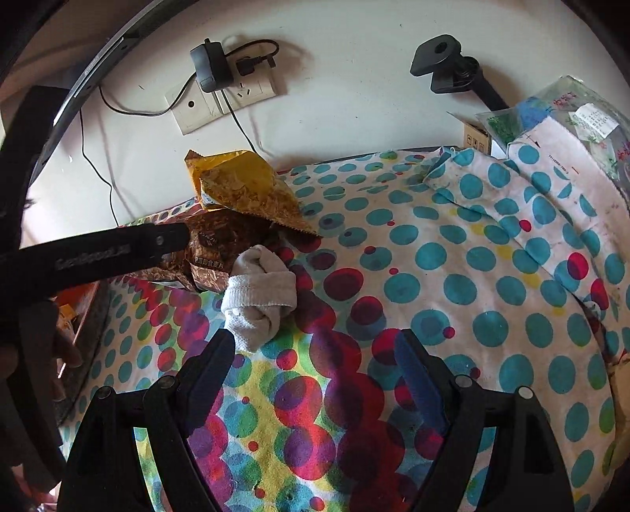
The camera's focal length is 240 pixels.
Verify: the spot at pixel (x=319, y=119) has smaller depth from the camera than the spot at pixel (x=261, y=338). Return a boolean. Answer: False
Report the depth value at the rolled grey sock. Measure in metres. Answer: 0.144 m
